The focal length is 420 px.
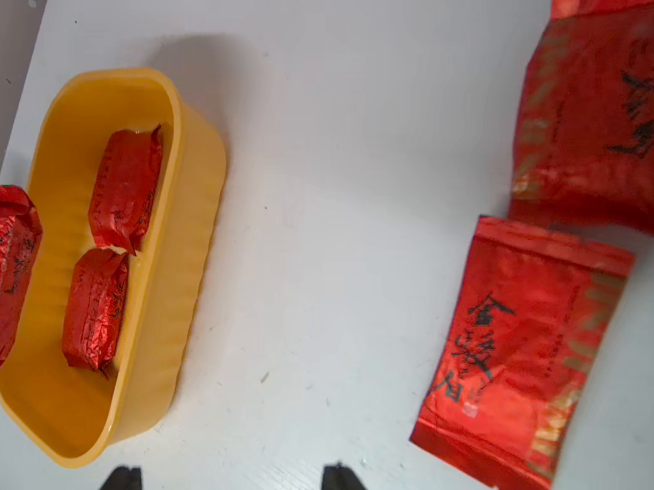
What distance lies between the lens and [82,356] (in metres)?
0.312

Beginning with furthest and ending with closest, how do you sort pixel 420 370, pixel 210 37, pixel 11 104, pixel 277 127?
pixel 11 104 > pixel 210 37 > pixel 277 127 > pixel 420 370

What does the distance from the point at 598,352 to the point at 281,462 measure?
163mm

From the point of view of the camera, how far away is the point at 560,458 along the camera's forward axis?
0.206 m

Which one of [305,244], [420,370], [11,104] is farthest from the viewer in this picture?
[11,104]

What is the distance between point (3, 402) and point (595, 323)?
35.7 cm

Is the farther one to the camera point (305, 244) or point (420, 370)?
point (305, 244)

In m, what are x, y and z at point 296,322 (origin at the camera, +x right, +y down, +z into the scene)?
(-0.021, 0.044, 0.260)

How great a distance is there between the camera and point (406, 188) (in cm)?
24.7

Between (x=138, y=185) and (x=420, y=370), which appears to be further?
(x=138, y=185)

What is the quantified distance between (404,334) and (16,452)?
1.282 ft

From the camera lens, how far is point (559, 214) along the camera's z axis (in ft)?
0.671

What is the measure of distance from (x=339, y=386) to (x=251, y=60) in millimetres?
215

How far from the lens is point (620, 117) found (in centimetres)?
19.6

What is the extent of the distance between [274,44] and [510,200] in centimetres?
18.3

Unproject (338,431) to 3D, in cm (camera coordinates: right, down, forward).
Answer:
(0.4, 9.5, 24.1)

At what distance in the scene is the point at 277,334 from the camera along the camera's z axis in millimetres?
264

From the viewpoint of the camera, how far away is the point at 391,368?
0.776ft

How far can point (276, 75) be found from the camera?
29.2 cm

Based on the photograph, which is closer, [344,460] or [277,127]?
[344,460]

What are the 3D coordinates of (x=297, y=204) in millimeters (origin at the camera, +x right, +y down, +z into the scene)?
(-21, -24, 271)

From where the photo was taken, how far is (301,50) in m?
0.287

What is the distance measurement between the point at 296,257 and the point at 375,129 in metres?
0.083
